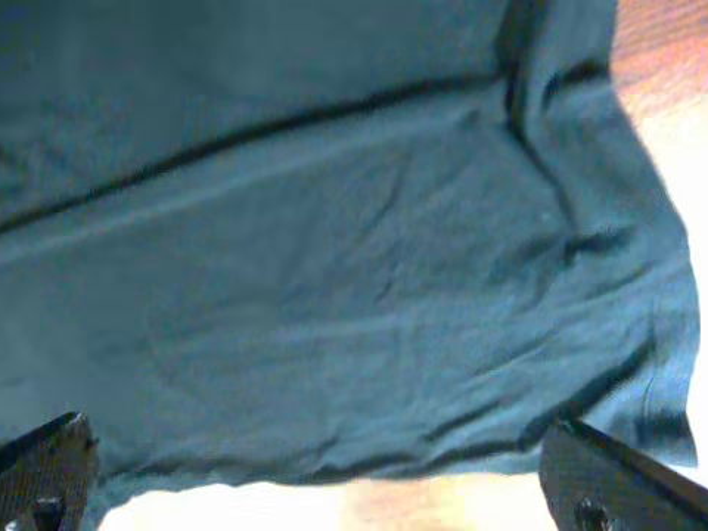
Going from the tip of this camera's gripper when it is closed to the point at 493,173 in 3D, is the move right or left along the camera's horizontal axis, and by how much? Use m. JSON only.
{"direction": "right", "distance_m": 0.087}

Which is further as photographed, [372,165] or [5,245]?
[5,245]

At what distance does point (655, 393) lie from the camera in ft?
0.978

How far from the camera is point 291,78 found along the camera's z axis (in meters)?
0.288

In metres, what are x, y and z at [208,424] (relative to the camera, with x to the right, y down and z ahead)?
(-0.116, 0.126, 0.373)

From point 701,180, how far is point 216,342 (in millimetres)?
313

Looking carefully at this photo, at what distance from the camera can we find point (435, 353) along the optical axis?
12.56 inches

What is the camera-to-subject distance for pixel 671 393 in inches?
11.66

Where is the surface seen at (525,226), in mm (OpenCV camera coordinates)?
(99, -23, 285)

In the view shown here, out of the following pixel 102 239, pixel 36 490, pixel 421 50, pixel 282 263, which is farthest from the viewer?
pixel 102 239

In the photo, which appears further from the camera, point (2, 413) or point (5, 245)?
point (2, 413)

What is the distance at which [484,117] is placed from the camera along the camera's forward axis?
0.897 feet

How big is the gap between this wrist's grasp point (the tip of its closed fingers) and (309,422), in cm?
27.3

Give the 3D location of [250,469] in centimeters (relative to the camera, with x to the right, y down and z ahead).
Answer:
(-8.4, 16.5, 38.0)

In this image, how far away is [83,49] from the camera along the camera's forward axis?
0.310 m

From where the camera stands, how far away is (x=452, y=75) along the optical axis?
0.270 meters

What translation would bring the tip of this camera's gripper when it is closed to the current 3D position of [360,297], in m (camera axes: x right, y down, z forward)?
(0.011, -0.014, 0.224)

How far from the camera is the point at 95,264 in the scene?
1.168ft

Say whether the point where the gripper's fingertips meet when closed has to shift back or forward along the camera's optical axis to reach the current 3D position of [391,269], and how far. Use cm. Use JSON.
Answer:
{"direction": "forward", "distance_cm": 21.4}

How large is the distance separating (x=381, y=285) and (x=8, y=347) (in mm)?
340

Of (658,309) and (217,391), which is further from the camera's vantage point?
(217,391)

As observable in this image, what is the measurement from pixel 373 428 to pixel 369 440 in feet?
0.037

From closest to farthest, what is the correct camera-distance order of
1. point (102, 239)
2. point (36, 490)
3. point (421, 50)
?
1. point (36, 490)
2. point (421, 50)
3. point (102, 239)

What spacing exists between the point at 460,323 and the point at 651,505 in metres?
0.243

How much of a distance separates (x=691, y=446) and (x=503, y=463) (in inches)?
4.30

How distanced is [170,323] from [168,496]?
0.561ft

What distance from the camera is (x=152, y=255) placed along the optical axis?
343 millimetres
